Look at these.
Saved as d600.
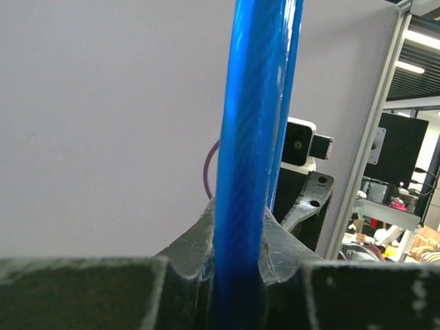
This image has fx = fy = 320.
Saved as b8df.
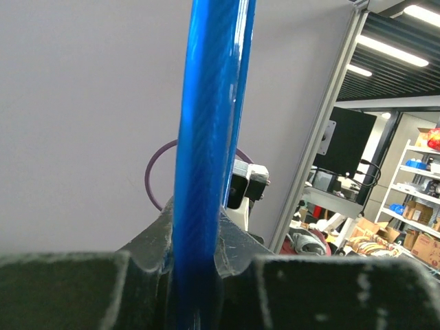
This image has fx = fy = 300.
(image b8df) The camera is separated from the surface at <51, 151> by 75 cm.
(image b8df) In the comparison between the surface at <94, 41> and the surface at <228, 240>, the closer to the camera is the surface at <228, 240>.
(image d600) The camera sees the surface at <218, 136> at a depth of 81 cm.
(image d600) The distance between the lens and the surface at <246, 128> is 7 cm.
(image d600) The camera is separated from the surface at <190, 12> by 76 cm.
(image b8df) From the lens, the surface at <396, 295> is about 3 cm away.
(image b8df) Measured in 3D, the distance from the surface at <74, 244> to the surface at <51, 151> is 27 cm.
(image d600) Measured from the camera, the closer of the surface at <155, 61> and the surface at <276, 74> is the surface at <276, 74>.
